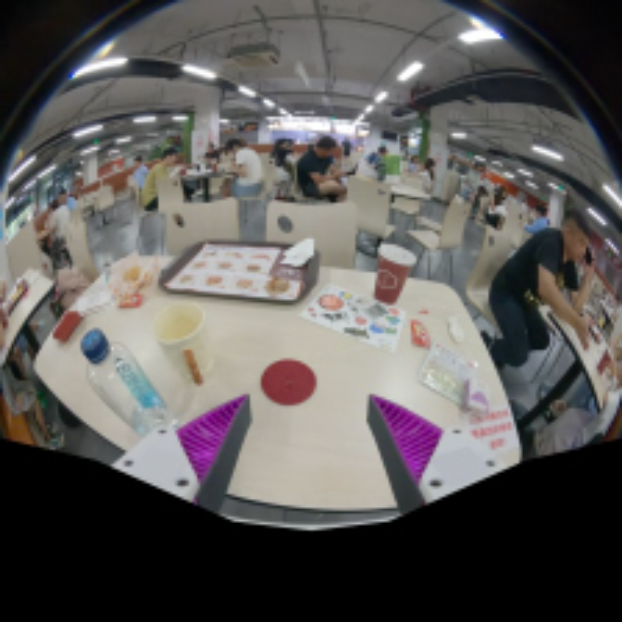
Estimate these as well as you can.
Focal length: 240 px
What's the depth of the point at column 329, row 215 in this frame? 84 centimetres.
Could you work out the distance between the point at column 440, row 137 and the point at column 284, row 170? 445 centimetres.
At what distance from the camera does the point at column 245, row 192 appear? 256 centimetres.
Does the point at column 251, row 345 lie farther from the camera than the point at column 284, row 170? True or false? False.
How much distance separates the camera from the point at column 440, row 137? 437 centimetres.
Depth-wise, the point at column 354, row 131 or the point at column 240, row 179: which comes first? The point at column 240, row 179.
